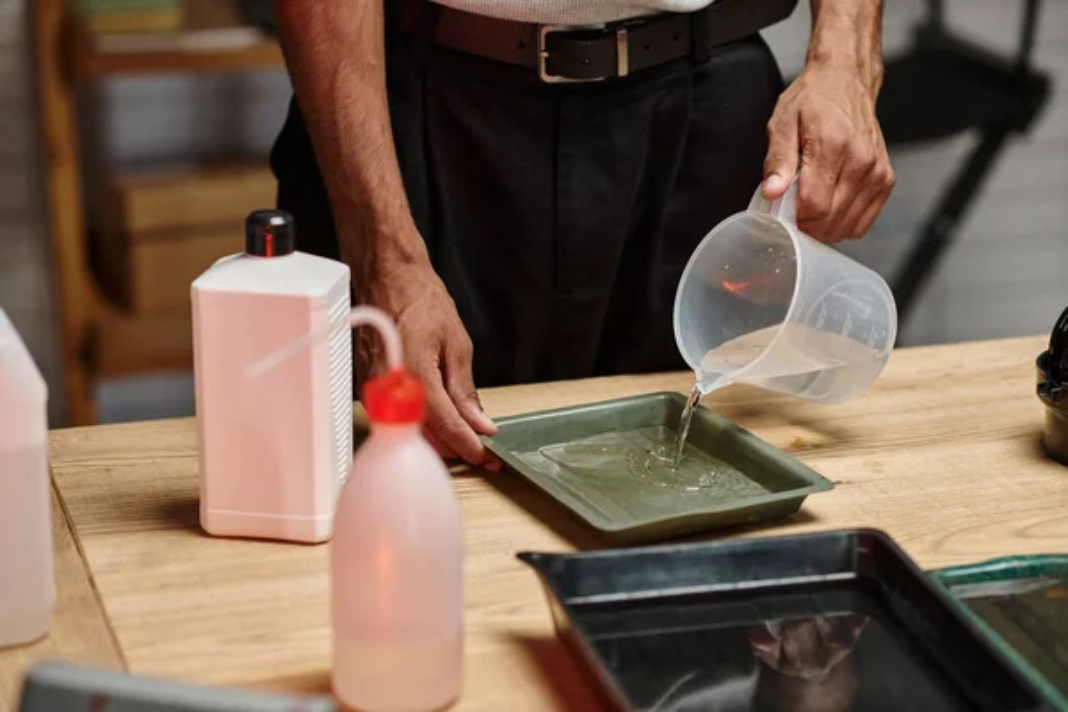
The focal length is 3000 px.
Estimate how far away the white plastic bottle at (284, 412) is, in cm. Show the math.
Edges: (269, 209), (276, 540)
Real span ≈ 21.4 cm
Span in the image = √((276 - 269)² + (540 - 209)²) = 331 px
Distance = focal length × real span / span in the image = 3000 × 21.4 / 331 = 194.0 cm
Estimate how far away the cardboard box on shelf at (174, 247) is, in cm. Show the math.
Edges: (97, 204), (275, 204)
Real span ≈ 22.0 cm
Span in the image = 275 - 97 = 178 px
Distance = focal length × real span / span in the image = 3000 × 22.0 / 178 = 370.8 cm
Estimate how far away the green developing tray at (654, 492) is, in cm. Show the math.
Edges: (484, 439), (833, 485)
Real span ≈ 24.8 cm
Span in the image = √((833 - 484)² + (485 - 439)²) = 352 px
Distance = focal length × real span / span in the image = 3000 × 24.8 / 352 = 211.4 cm
